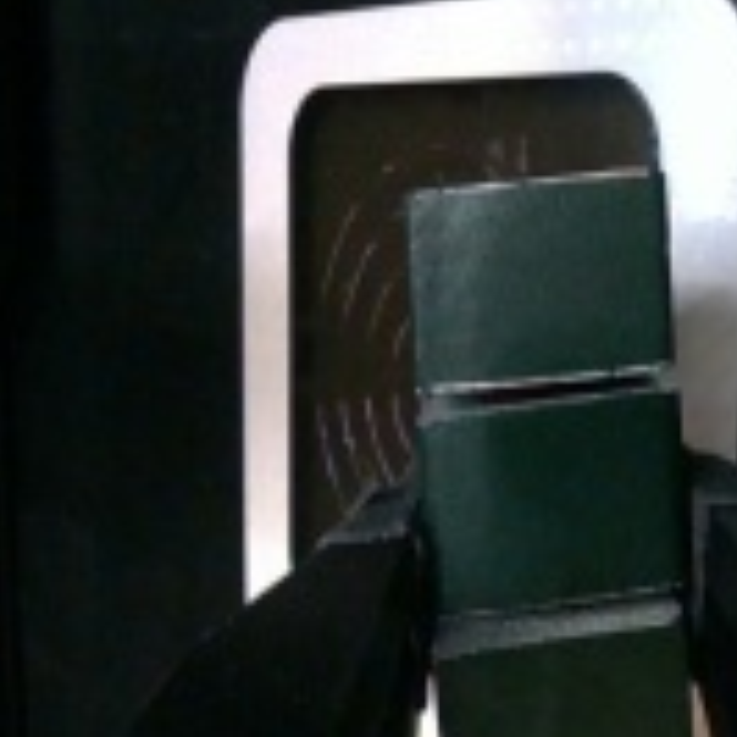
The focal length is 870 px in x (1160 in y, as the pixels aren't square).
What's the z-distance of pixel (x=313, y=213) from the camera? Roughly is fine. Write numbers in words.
two hundred eighty-five millimetres
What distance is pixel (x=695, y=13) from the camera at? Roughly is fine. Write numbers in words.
one hundred eighty-two millimetres
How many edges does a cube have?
A cube has twelve edges.
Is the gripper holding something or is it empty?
The gripper appears to be holding a blocky object between its fingers.
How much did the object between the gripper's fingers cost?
I can't tell its cost from the photo.
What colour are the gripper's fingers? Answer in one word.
Black
